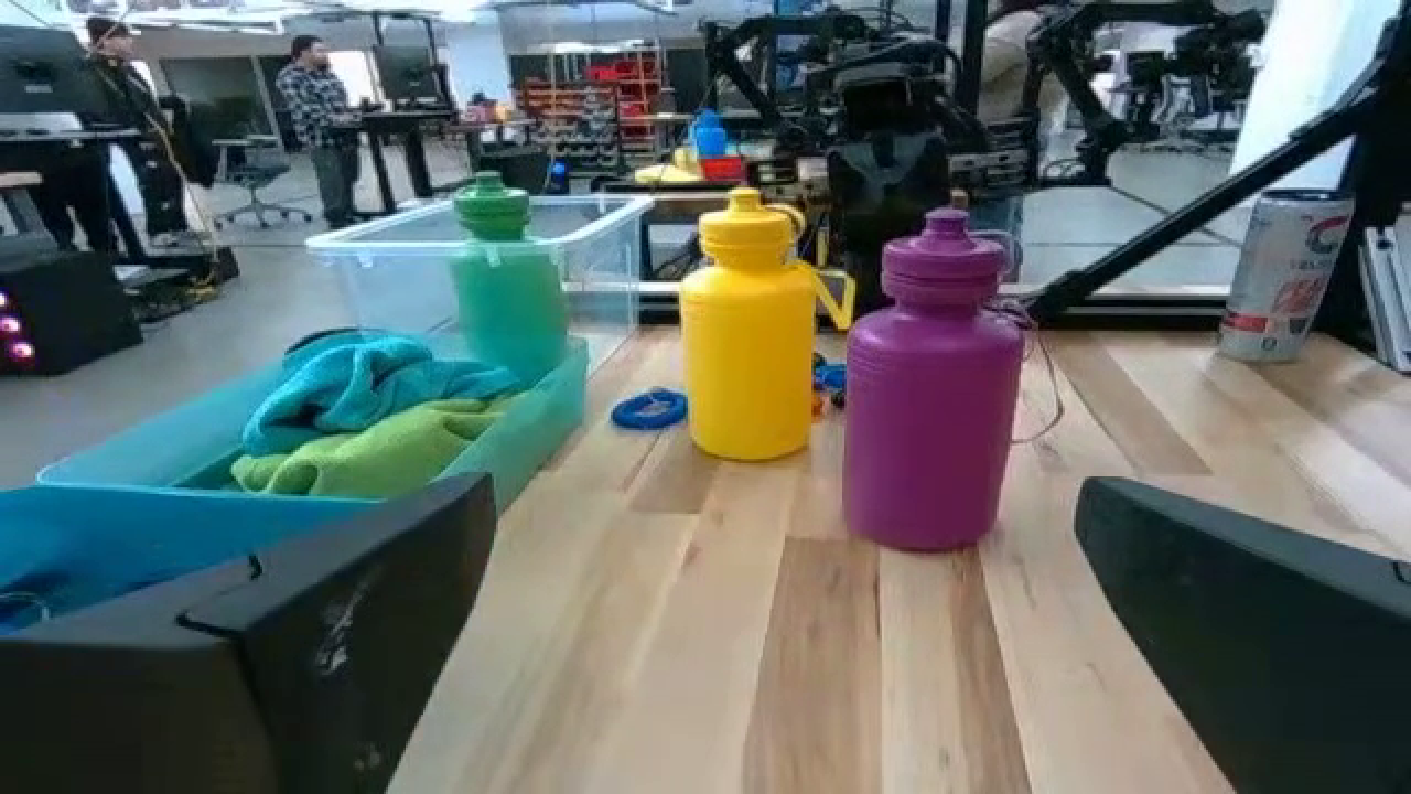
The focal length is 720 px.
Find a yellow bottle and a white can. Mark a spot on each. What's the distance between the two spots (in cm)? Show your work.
Yellow bottle: at (746, 296), depth ≈ 44.6 cm
White can: at (1301, 219), depth ≈ 60.0 cm
Offset across the image ≈ 48.9 cm
Depth offset = 60.0 - 44.6 = 15.4 cm
Distance = √(offset across the image² + depth offset²) = √(48.9² + 15.4²) = 51.3 cm
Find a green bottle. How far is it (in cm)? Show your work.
Position in the image: (512, 298)
Edge pixels: (454, 286), (556, 269)
Span in pixels = √((556 - 454)² + (286 - 269)²) = 103 px
Actual span ≈ 8.3 cm
Distance = focal length · actual span / span in pixels = 720 · 8.3 / 103 = 58.0 cm
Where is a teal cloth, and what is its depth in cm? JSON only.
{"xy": [364, 373], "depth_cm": 45.3}
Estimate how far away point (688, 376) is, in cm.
50.4
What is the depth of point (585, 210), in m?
0.806
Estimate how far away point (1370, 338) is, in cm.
68.4
